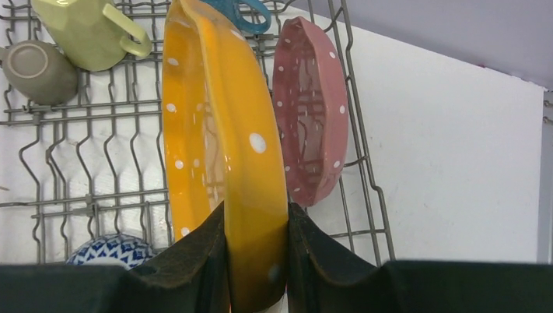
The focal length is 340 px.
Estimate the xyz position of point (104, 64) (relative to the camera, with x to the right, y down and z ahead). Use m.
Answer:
(-0.214, -0.114, 0.413)

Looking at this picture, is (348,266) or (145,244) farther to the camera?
(145,244)

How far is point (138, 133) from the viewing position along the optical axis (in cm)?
42.4

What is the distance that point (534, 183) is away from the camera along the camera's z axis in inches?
20.24

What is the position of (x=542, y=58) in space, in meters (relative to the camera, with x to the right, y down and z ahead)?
(0.388, -0.143, 0.503)

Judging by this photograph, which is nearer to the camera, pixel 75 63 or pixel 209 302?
pixel 209 302

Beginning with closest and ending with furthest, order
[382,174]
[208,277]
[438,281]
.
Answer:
[438,281] → [208,277] → [382,174]

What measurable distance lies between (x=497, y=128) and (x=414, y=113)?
0.14m

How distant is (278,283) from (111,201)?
1.156 ft

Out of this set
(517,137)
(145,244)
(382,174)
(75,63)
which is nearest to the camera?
(145,244)

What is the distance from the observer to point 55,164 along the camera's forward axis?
0.38 metres

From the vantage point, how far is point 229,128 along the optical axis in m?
0.10

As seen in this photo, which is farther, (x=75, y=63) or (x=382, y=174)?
(x=382, y=174)

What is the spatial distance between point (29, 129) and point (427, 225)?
53.2cm

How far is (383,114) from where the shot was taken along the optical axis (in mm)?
494

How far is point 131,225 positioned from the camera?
15.67 inches

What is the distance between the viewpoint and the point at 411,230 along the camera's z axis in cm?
46.3

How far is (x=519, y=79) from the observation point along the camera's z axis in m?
0.55

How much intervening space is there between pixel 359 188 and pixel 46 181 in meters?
0.40

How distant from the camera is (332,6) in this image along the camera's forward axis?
1.470 feet

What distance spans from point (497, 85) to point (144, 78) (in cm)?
53.0

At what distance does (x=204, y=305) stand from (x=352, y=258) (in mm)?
37

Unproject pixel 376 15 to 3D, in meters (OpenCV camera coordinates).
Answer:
(0.142, -0.201, 0.488)
